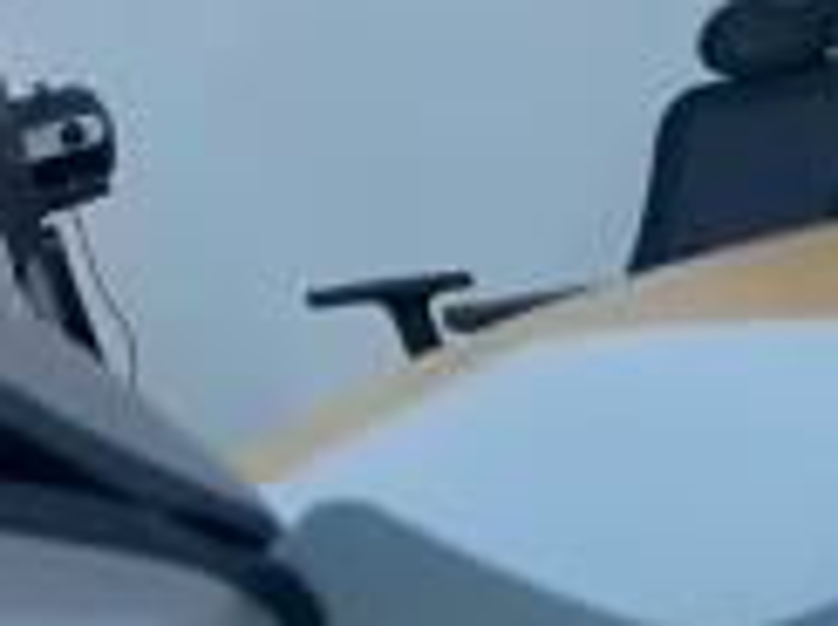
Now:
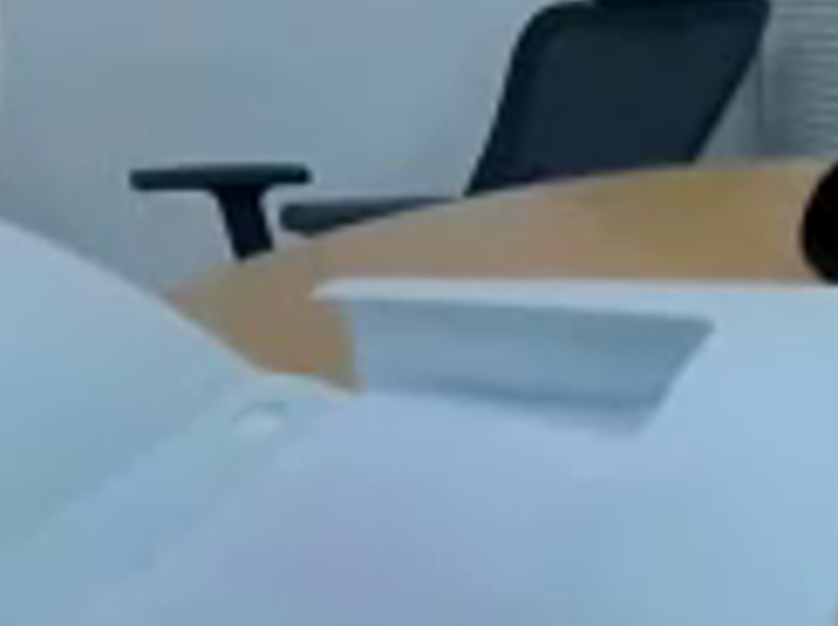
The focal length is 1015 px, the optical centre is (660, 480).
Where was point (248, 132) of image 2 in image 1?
[418, 249]
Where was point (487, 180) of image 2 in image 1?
[644, 262]
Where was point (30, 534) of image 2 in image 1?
hidden
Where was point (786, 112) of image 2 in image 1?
out of view
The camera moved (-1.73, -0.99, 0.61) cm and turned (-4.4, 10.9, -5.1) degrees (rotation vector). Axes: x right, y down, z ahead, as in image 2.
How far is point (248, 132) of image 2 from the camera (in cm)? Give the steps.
In image 1: (418, 249)
Lens distortion: too large to triangulate
Depth ~ 156.7 cm
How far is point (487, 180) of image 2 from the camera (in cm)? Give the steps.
In image 1: (644, 262)
Lens distortion: too large to triangulate
Depth ~ 150.7 cm
